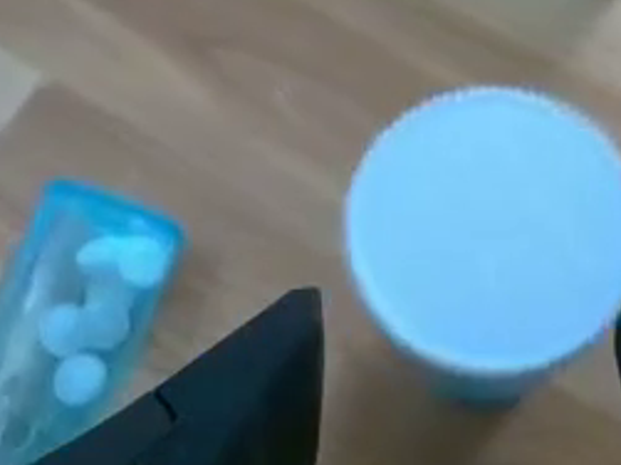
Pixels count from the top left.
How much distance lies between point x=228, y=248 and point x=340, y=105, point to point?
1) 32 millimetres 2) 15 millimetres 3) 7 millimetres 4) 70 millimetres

1) 32 millimetres

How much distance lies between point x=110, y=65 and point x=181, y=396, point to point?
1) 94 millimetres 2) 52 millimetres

1) 94 millimetres

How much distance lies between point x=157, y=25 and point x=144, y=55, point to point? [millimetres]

7 millimetres

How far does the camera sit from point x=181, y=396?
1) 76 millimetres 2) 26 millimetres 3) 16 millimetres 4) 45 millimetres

1) 76 millimetres

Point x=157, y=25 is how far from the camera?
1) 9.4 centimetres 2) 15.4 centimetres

2) 15.4 centimetres

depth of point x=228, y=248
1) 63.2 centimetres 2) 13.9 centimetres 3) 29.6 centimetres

2) 13.9 centimetres

